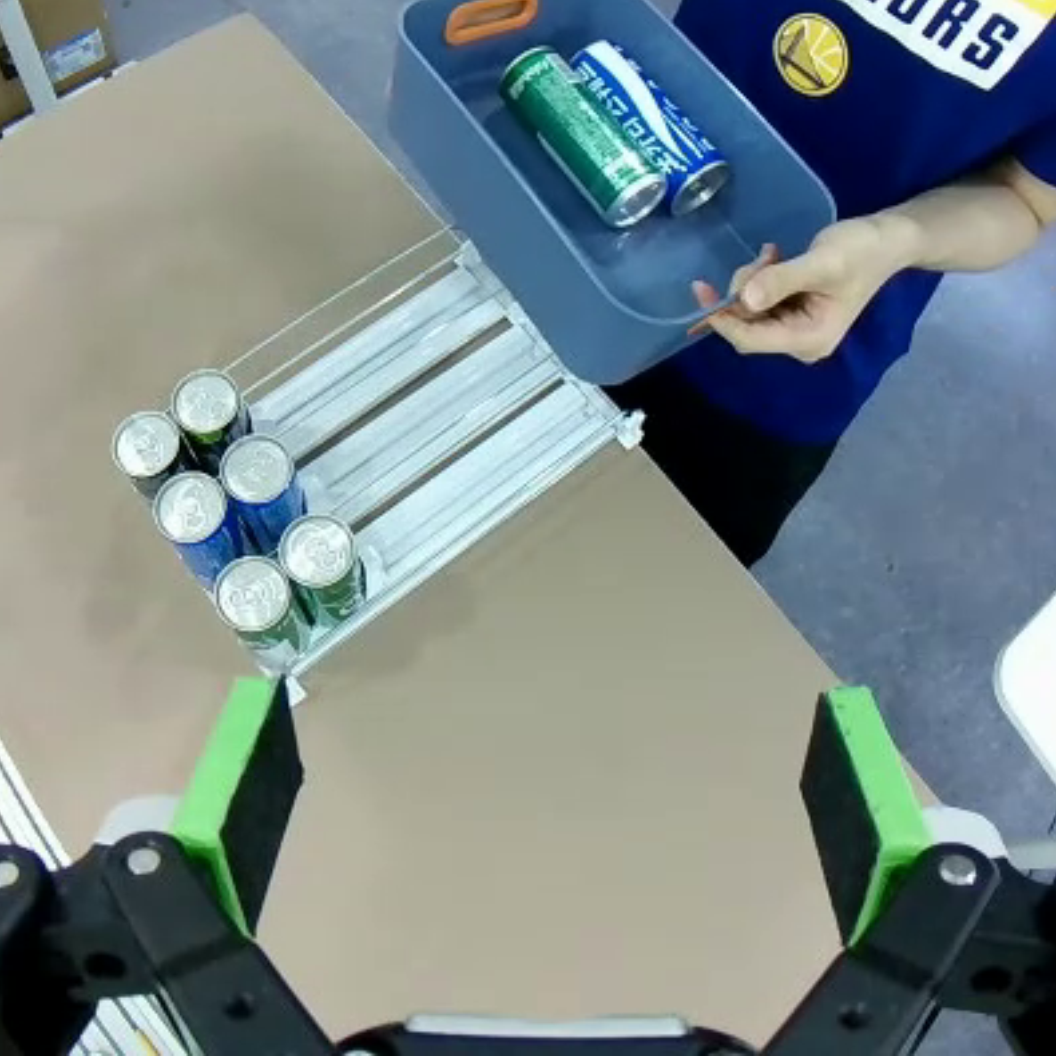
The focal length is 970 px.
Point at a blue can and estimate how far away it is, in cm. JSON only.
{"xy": [266, 501], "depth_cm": 68.0}
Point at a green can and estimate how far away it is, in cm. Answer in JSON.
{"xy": [576, 113], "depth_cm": 65.7}
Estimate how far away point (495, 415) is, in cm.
84.7
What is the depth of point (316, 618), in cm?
72.8
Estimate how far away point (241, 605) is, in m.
0.647
